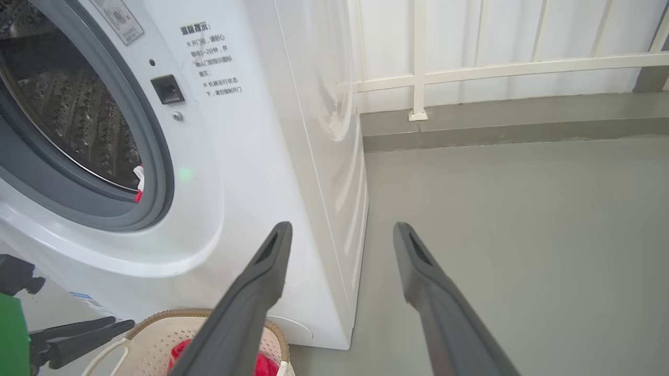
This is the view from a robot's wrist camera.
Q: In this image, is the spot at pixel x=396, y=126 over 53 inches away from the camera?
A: No
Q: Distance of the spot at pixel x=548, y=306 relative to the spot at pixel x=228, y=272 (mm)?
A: That's roughly 544 millimeters.
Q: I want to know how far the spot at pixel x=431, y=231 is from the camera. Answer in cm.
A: I'd estimate 63 centimeters.
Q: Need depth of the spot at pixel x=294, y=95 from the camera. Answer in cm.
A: The spot at pixel x=294, y=95 sits about 21 centimeters away.
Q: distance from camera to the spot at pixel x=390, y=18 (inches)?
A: Depth: 33 inches.
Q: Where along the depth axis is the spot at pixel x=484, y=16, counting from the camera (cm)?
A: Approximately 79 centimeters.
